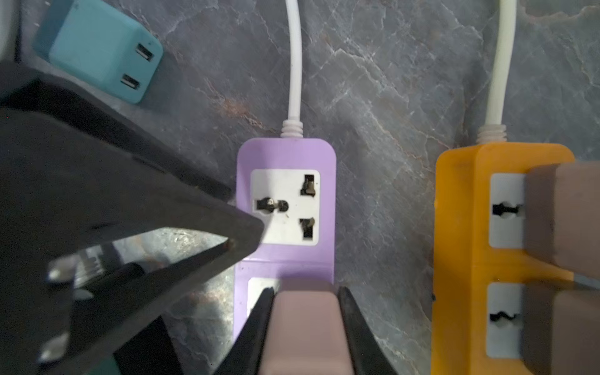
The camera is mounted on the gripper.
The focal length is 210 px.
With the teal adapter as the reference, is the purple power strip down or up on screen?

down

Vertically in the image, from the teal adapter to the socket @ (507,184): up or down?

down

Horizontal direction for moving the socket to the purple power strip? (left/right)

left

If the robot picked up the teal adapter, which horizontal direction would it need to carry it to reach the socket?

right

